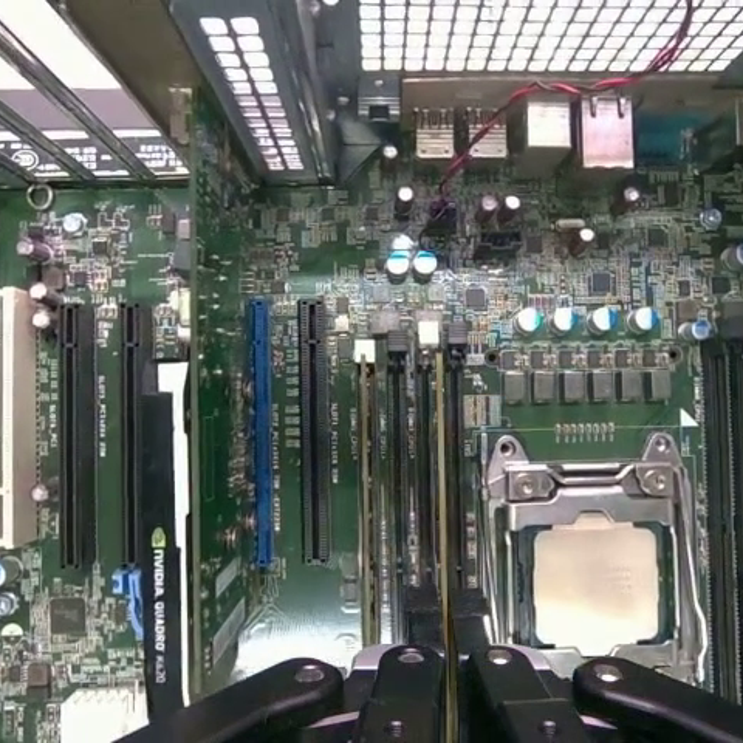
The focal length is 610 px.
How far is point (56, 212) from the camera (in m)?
0.215
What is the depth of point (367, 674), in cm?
11.2
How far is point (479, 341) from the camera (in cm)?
21.9
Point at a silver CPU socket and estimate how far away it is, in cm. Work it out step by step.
Position in the image: (593, 575)
Opposite edges: (489, 560), (693, 556)
Size in pixels = sqrt((693 - 489)**2 + (560 - 556)**2) = 204 px
True size ~ 7.2 cm
Depth = focal length * true size / size in pixels = 610 * 7.2 / 204 = 21.5 cm
